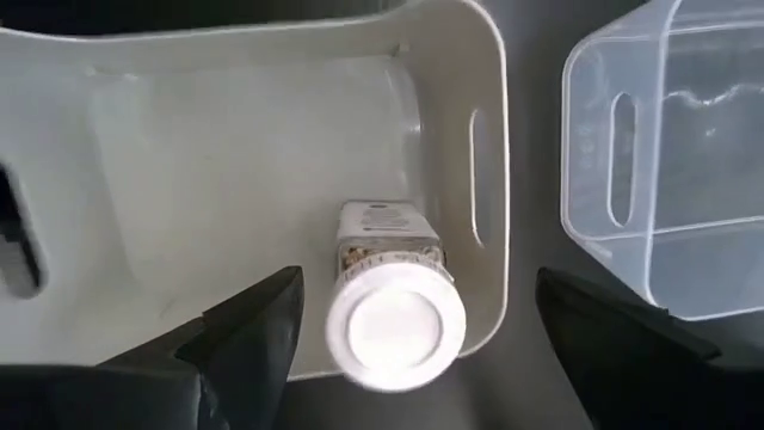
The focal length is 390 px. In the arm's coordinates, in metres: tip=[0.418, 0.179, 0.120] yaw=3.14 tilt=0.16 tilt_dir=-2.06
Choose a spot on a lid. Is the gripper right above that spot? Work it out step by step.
Lid: at (396, 323)
Spot straight below the gripper: (419, 279)
Offset right in the picture ≈ -0.006 m
Offset up in the picture ≈ -0.014 m
Picture right, in the arm's axes = (cos(yaw), sin(yaw)) = (cos(3.14), sin(3.14)) = (-1.000, 0.002)
Picture up, in the arm's axes = (-sin(yaw), cos(yaw)) = (-0.002, -1.000)
Move = offset right * picture right + offset up * picture up = -0.006 * (-1.000, 0.002) + (-0.014) * (-0.002, -1.000) = (0.006, 0.014) m
Target = tip + move = (0.418, 0.179) + (0.006, 0.014) = (0.424, 0.193) m
Distance to move = sqrt(0.006^2 + 0.014^2) = 0.015 m
Lined up (within 0.02 m)? 0.015 < 0.02, so yes
